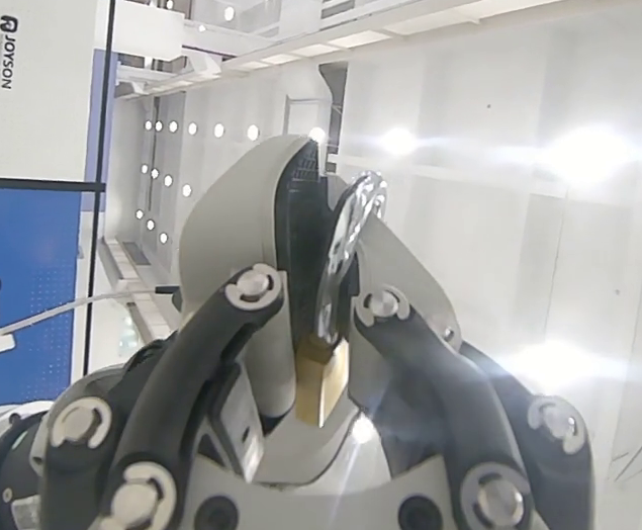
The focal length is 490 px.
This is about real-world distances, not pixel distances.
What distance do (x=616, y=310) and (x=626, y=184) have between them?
1.678 m

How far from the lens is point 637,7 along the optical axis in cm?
542.1

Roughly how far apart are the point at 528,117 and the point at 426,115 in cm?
176.4

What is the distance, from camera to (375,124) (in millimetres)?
8649

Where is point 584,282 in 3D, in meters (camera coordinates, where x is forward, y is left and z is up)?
(6.720, -3.673, -0.258)

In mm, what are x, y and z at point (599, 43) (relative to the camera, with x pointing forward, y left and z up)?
(5935, -3730, 2910)

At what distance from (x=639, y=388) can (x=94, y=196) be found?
659.1 cm

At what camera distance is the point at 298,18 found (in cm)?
845.1

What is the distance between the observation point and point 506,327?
7.640 meters

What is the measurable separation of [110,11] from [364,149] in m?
6.694

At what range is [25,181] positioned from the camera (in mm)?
2706

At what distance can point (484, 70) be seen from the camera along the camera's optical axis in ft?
23.213

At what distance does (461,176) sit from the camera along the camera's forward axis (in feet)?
25.319

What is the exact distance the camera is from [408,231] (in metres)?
8.583

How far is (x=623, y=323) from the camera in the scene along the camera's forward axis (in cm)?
642.9

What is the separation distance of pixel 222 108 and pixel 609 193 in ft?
25.087

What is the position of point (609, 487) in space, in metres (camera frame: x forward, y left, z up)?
(6.503, -3.718, -2.868)
